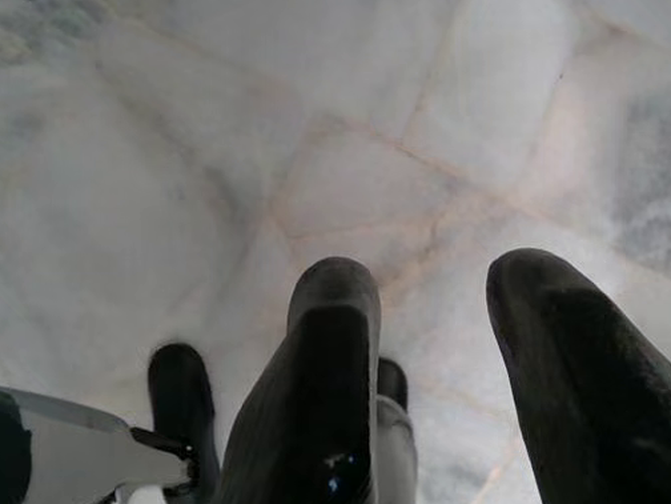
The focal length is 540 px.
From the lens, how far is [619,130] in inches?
24.60

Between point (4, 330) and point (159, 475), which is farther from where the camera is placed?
point (4, 330)

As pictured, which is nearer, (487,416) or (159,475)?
(159,475)

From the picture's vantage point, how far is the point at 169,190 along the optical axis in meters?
0.670

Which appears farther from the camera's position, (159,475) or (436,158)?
(436,158)

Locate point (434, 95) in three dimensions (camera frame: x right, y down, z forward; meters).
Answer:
(0.120, -0.189, 0.648)

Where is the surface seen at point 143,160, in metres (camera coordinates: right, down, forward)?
(-0.235, -0.111, 0.676)

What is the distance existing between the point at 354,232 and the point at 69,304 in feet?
1.167

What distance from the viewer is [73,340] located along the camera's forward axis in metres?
0.667

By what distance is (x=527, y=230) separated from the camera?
0.623 metres

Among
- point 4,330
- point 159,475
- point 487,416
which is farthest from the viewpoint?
point 4,330

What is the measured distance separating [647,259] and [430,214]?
0.261 metres

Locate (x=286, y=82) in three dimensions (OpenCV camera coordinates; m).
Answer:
(-0.059, -0.208, 0.667)

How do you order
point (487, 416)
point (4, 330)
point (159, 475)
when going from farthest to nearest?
point (4, 330), point (487, 416), point (159, 475)

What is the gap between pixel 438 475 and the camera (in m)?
0.611

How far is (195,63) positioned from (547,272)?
0.672m

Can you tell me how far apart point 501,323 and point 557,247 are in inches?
22.74

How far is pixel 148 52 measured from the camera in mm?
688

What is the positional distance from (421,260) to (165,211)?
314mm

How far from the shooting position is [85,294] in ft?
2.197

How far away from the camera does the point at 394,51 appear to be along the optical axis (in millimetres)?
657

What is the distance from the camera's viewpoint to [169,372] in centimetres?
63.4

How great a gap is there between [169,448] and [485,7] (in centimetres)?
60.7
